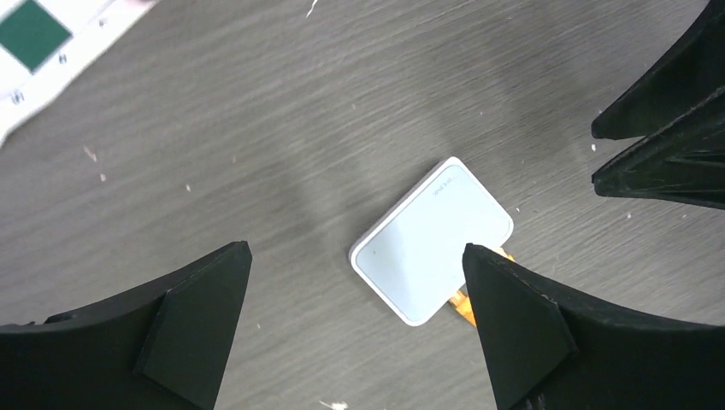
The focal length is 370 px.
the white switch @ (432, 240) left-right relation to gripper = Right.
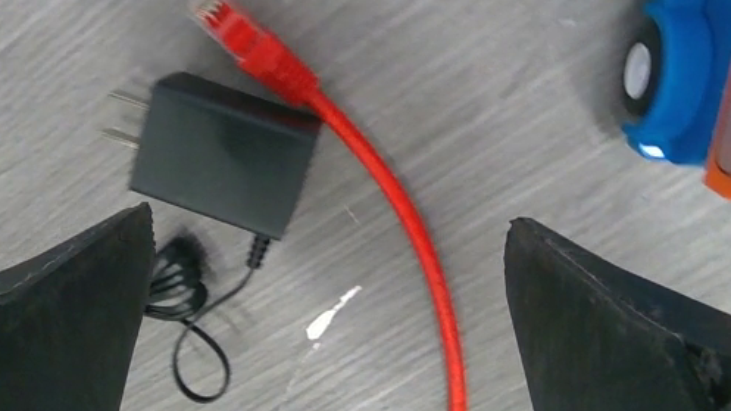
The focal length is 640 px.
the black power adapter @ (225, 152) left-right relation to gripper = Left.
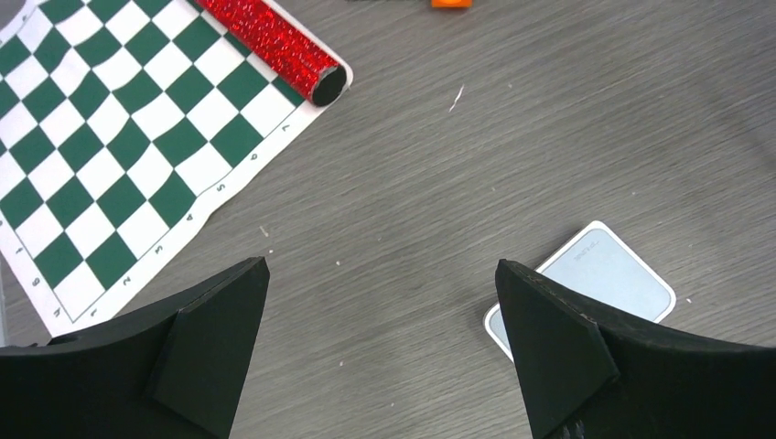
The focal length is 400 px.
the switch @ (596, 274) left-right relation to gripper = Right.
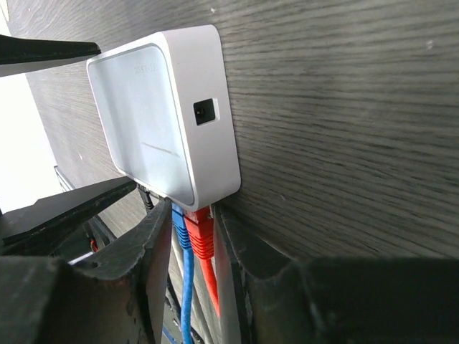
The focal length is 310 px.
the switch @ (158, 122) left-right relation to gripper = Left.
